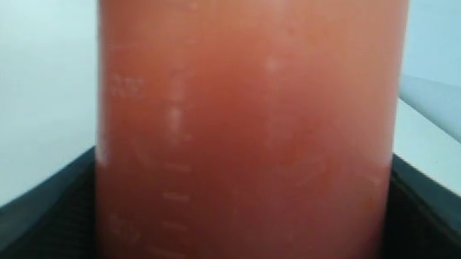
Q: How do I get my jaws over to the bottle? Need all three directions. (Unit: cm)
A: right: 0.2 cm, up: 6.0 cm, back: 3.3 cm
